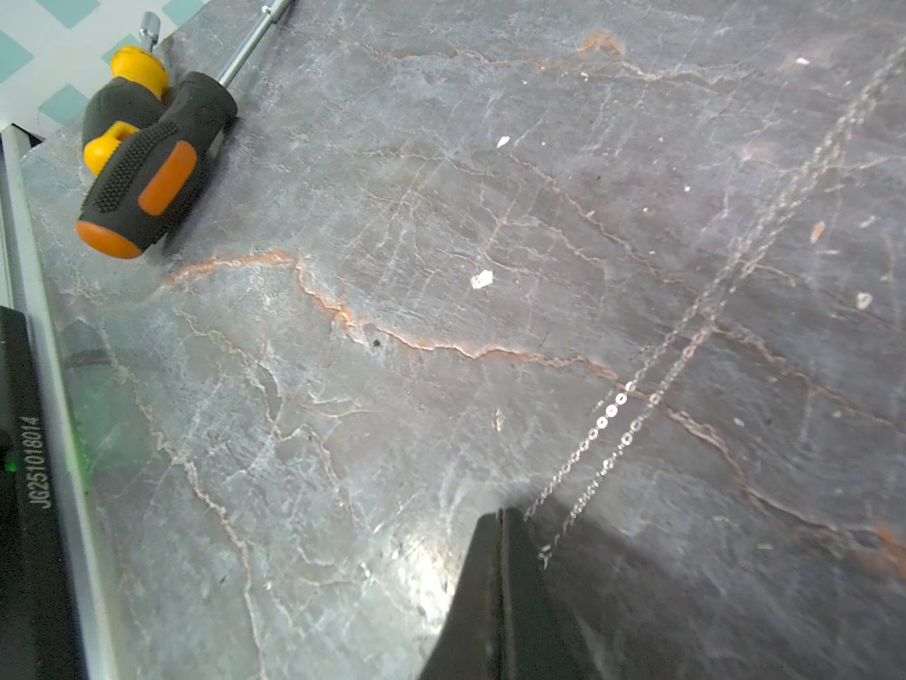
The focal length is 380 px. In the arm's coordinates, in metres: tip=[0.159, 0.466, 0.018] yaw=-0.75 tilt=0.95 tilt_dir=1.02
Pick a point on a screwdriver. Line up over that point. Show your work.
Screwdriver: pixel (151, 179)
Going straight down, the gripper lands at: (511, 544)
Gap right in the image ≈ -0.162 m
Gap up in the image ≈ 0.135 m
Image right, in the arm's axes = (cos(yaw), sin(yaw)) = (cos(-0.75), sin(-0.75)) = (0.732, -0.682)
Image up, in the arm's axes = (-sin(yaw), cos(yaw)) = (0.682, 0.732)
Move = gap right * image right + gap up * image up = -0.162 * (0.732, -0.682) + 0.135 * (0.682, 0.732) = (-0.027, 0.209) m
Target = tip + move = (0.159, 0.466) + (-0.027, 0.209) = (0.132, 0.675) m
Distance to move = sqrt((-0.027)^2 + 0.209^2) = 0.211 m
Lined up before moving (within 0.02 m)? 0.211 >= 0.02, so no
